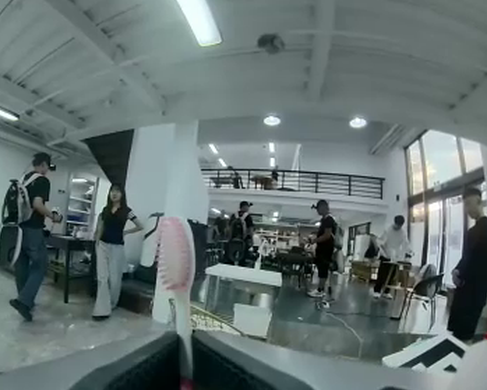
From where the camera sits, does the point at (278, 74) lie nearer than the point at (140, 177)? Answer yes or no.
yes

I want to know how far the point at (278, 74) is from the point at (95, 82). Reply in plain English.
222 cm

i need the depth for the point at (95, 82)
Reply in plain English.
Approximately 217 cm.

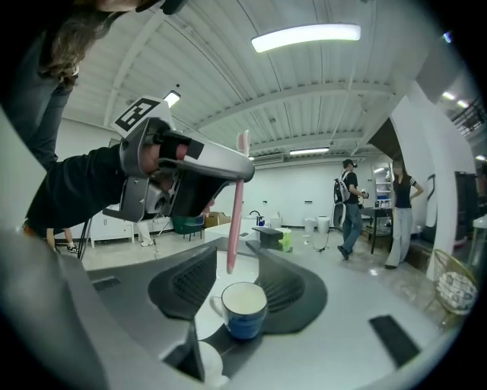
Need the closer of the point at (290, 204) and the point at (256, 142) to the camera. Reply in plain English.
Should be the point at (256, 142).

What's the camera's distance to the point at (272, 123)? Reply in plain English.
I'd estimate 246 cm.

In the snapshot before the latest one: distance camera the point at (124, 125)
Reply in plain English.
It's 286 cm away.

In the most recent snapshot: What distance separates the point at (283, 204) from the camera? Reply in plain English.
It's roughly 435 cm from the lens.

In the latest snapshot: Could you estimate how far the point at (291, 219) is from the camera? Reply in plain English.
421 cm.

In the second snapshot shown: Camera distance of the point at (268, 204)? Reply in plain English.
Approximately 461 cm.

